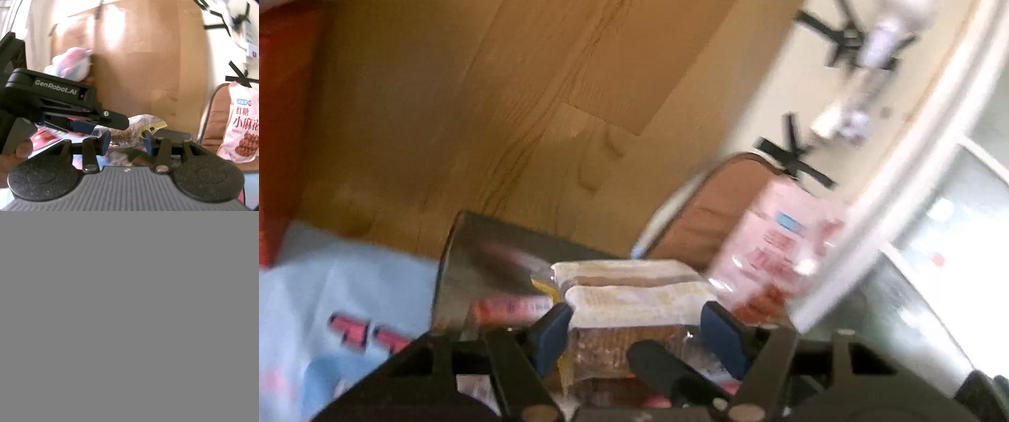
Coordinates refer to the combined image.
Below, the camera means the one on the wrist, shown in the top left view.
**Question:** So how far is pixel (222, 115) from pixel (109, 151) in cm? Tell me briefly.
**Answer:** Between pixel (222, 115) and pixel (109, 151), the distance is 35.8 cm.

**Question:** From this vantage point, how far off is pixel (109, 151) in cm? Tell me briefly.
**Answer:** In camera coordinates, pixel (109, 151) has a depth of 28.0 cm.

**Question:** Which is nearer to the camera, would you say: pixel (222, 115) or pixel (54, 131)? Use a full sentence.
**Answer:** Between pixel (222, 115) and pixel (54, 131), the one that comes first in depth is pixel (222, 115).

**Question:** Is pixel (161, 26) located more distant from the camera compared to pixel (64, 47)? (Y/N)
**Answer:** N.

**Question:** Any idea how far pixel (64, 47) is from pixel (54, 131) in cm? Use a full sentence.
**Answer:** The direct distance between pixel (64, 47) and pixel (54, 131) works out to 40.1 cm.

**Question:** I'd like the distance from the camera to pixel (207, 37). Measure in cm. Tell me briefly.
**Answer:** The photo places pixel (207, 37) at a depth of 27.4 cm.

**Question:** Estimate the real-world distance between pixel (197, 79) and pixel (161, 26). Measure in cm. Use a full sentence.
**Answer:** Pixel (161, 26) lies at a distance from pixel (197, 79) of about 20.1 cm.

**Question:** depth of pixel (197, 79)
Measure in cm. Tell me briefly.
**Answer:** Pixel (197, 79) lies at roughly 31.1 cm from the camera.

